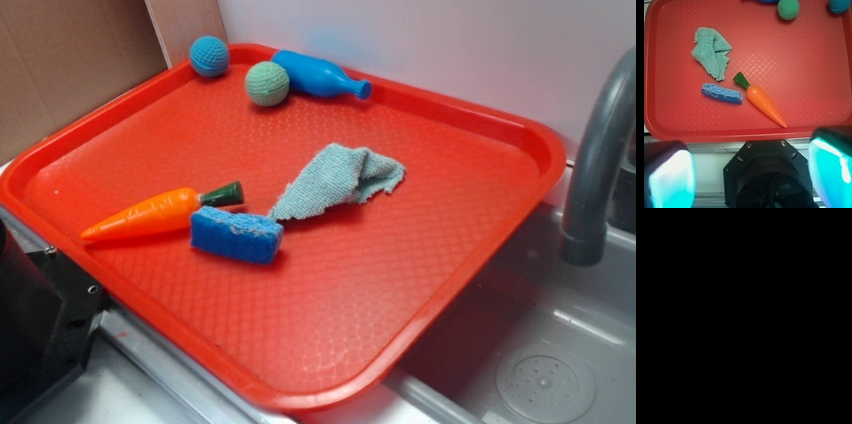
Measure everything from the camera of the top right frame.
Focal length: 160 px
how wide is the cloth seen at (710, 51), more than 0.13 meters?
no

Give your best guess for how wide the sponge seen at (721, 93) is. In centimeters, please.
2.3 centimeters

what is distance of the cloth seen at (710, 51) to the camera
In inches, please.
10.9 inches

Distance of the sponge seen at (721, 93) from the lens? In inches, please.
10.7 inches

